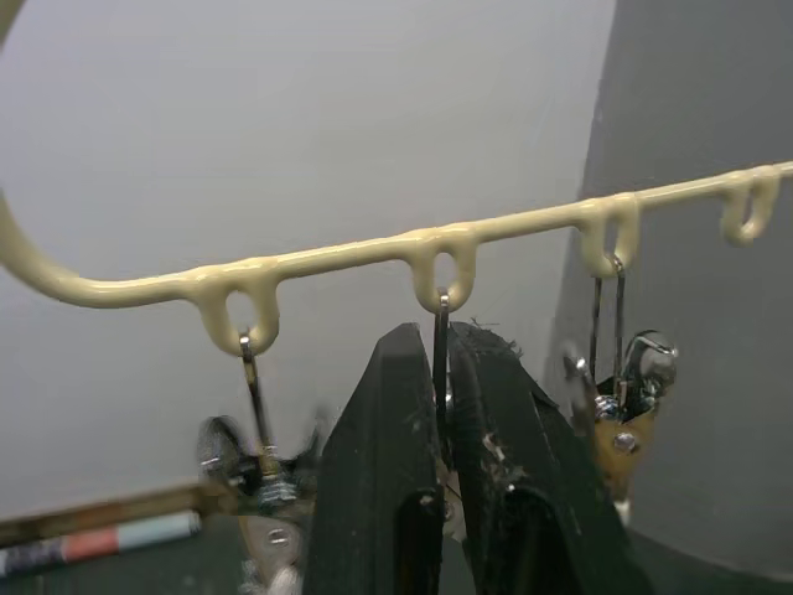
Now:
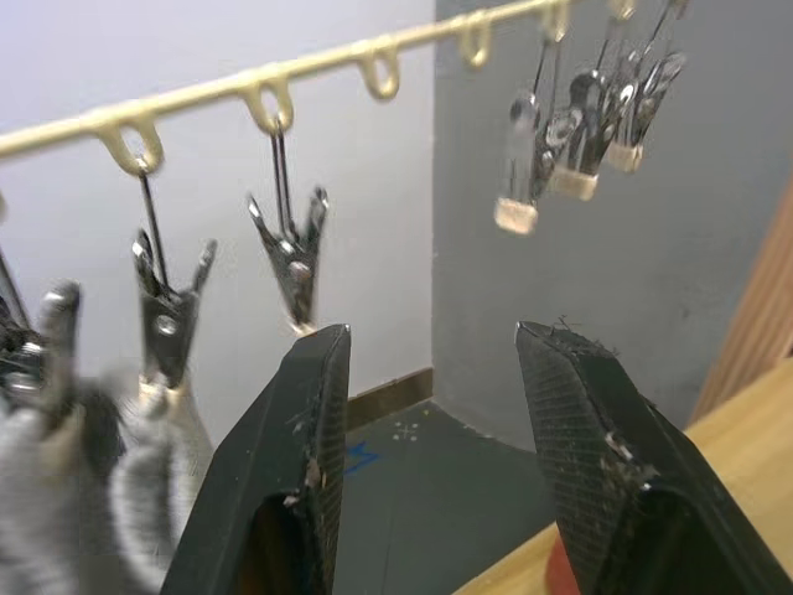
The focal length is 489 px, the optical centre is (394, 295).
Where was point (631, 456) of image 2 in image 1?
on the gripper
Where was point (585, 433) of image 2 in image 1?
on the gripper
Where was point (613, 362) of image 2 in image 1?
on the gripper
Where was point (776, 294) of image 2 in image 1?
out of view
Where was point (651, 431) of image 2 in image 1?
on the gripper
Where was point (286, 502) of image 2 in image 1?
on the gripper
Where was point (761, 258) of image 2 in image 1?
out of view
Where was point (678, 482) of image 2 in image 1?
on the gripper
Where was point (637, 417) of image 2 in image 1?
on the gripper
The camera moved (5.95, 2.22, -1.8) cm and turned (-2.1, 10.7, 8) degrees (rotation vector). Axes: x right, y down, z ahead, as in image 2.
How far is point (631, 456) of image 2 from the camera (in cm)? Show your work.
Same point in image 1: it moves with the camera, so can't triangulate
Estimated depth ≈ 6.3 cm
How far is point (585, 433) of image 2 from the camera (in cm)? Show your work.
Same point in image 1: it moves with the camera, so can't triangulate
Estimated depth ≈ 7.0 cm
